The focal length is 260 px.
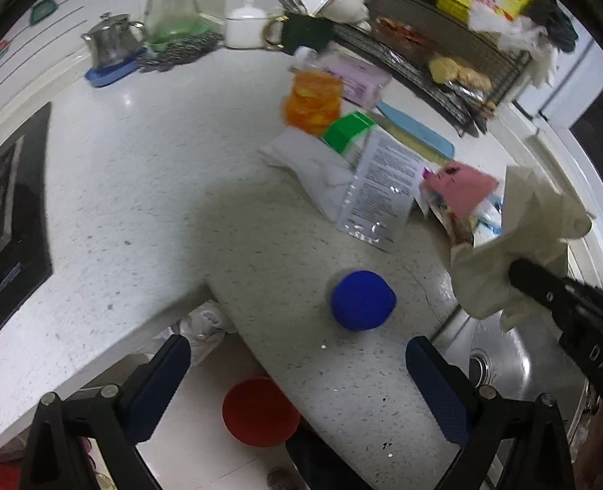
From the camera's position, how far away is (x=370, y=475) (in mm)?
142

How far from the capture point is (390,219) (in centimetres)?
23.1

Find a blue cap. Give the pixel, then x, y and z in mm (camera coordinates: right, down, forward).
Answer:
(362,301), at (45, 41, 185)

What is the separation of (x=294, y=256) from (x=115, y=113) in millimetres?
330

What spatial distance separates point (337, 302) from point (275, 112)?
0.24 m

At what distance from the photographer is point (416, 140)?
0.27 metres

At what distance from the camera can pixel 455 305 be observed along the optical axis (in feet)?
0.71

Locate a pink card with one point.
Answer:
(459, 185)

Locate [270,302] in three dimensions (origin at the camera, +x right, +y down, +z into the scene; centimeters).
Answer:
(-2.3, 4.4, 19.3)

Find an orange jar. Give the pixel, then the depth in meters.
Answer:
(313, 102), 0.222 meters

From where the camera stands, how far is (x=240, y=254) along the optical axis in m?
0.20

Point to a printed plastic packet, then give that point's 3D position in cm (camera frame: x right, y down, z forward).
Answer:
[380, 194], at (7.4, -4.8, 23.0)

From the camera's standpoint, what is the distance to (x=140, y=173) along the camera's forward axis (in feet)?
0.73

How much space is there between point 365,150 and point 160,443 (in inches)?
44.01

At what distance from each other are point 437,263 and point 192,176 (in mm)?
258

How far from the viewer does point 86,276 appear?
172 millimetres

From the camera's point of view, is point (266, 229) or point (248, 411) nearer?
point (266, 229)

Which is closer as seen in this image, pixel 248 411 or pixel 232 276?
pixel 232 276

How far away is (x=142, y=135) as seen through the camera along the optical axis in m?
0.25

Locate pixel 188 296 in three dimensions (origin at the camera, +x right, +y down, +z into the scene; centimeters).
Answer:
(-8.9, 4.0, 18.6)

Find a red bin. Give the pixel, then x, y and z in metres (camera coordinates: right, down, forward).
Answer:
(260, 412), at (-0.121, 0.502, 0.650)

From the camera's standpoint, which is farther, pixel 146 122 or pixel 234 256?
pixel 146 122
